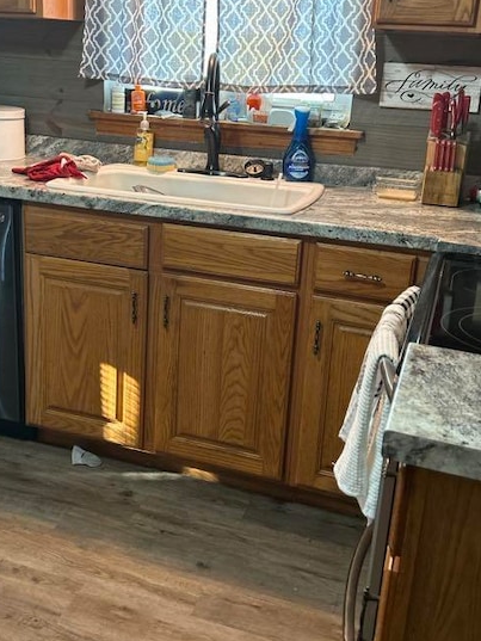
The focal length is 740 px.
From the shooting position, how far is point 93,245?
2208 mm

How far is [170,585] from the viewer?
1977 millimetres

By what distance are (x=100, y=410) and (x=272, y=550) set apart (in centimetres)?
69

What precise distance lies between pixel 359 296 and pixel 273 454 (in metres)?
0.56

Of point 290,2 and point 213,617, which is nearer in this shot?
point 213,617

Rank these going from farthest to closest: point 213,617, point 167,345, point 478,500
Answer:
1. point 167,345
2. point 213,617
3. point 478,500

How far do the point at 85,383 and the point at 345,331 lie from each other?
0.87m

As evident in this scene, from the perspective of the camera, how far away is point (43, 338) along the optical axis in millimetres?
2365

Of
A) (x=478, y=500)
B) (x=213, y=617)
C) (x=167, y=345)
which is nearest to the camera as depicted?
(x=478, y=500)

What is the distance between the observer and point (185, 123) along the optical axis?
257 centimetres

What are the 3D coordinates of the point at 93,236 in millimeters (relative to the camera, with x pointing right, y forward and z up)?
(-444, 2198, 253)

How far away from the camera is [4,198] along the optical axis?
2231 mm

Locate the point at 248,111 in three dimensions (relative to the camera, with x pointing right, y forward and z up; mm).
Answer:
(30, 2547, 735)

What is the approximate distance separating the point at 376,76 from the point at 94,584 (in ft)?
5.70

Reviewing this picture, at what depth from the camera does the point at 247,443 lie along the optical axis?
2.27 metres

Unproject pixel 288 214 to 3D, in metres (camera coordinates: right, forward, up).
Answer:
(0.13, 2.03, 0.30)

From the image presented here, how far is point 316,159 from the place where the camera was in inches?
98.1

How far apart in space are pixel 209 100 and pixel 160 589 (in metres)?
1.49

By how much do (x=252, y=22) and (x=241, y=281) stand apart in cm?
94

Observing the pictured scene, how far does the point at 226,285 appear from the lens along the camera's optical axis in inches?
83.6

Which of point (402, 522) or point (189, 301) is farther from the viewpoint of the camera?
point (189, 301)

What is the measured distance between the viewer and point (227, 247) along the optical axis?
82.1 inches

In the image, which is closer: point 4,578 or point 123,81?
point 4,578
